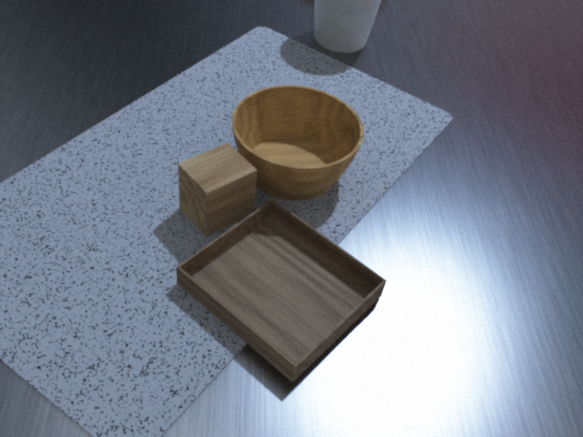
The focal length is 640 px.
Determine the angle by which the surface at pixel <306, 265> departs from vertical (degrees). Approx. 90°.
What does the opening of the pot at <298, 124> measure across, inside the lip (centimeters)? Approx. 9.9 cm.
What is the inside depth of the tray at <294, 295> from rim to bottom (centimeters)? Approx. 1.7 cm.
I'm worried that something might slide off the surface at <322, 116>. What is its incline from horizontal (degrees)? Approx. 74°.
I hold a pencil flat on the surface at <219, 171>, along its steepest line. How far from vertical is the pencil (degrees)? Approx. 90°.
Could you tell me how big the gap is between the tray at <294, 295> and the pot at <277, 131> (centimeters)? Approx. 1.2 cm.
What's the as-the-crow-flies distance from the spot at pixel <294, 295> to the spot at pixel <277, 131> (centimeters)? Approx. 16.9 cm.
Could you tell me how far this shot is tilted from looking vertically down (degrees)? Approx. 44°.
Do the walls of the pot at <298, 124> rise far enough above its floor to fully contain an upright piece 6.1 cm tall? No.
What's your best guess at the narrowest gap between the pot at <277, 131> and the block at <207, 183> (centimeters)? Approx. 0.6 cm.
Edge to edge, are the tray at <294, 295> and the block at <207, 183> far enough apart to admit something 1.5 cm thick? No.
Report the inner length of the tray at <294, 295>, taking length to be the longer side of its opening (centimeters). Approx. 10.5 cm.
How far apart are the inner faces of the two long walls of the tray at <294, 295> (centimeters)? Approx. 9.3 cm.
